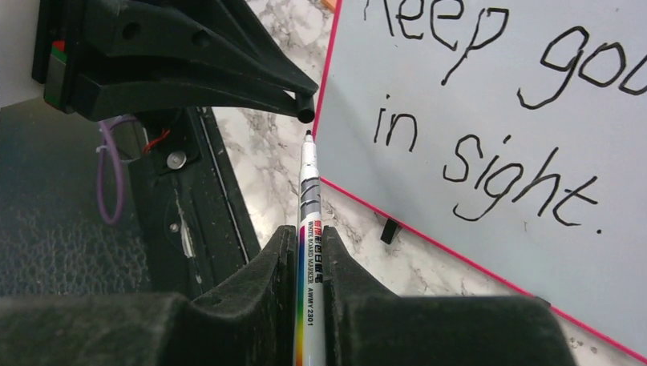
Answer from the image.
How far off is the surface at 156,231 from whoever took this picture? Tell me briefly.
The z-distance from the camera to the surface at 156,231 is 0.469 m.
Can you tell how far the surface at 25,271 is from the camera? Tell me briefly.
The surface at 25,271 sits 0.487 m from the camera.
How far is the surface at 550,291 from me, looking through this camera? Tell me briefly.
The surface at 550,291 is at a depth of 0.319 m.
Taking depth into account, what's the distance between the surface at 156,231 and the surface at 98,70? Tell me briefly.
Straight-line distance, the surface at 156,231 to the surface at 98,70: 0.367 m.
